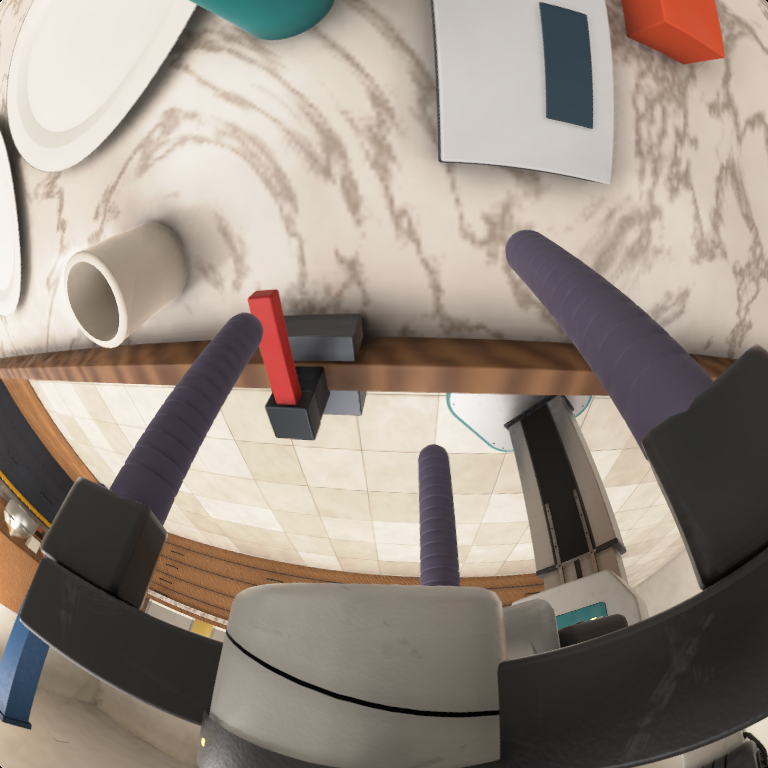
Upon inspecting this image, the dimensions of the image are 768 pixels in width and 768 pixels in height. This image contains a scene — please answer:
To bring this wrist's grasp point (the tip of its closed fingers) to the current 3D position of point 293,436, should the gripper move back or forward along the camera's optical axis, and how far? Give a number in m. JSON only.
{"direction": "forward", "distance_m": 0.116}

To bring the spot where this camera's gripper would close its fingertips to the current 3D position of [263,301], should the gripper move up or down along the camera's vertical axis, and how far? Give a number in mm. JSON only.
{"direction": "up", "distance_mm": 37}

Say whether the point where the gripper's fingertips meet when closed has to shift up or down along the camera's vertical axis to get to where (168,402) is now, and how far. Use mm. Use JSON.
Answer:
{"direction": "down", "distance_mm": 20}

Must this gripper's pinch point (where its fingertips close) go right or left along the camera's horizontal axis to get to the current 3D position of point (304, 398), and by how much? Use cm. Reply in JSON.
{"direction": "left", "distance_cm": 6.8}

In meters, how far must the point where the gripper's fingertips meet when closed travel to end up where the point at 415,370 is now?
0.135

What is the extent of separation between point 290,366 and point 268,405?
0.130 ft

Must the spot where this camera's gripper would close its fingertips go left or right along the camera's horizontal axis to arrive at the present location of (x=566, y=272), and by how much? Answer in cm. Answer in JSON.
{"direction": "right", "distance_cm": 3.7}

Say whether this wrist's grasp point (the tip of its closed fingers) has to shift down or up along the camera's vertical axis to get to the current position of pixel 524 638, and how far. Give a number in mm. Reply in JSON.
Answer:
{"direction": "down", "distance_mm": 61}

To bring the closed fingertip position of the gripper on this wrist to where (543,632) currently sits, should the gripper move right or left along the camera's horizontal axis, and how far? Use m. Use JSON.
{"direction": "right", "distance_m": 0.022}

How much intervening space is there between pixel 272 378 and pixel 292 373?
0.015 m

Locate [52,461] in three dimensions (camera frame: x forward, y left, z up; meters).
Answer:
(2.751, 4.590, -1.073)

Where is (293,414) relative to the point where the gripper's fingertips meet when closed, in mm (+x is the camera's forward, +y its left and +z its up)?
(101, 75, -37)

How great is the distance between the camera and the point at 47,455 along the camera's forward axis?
2.673m

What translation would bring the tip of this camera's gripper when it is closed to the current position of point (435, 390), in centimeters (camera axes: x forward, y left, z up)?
(14.5, -3.9, -2.0)

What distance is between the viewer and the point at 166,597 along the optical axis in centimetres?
253.0

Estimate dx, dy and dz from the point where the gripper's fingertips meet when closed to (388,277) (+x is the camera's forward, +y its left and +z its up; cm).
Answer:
(13.7, 0.3, 7.9)

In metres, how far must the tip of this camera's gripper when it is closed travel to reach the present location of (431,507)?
0.073

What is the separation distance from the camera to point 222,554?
312.1 centimetres

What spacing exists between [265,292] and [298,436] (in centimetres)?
11.9

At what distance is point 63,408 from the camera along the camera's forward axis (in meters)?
2.020
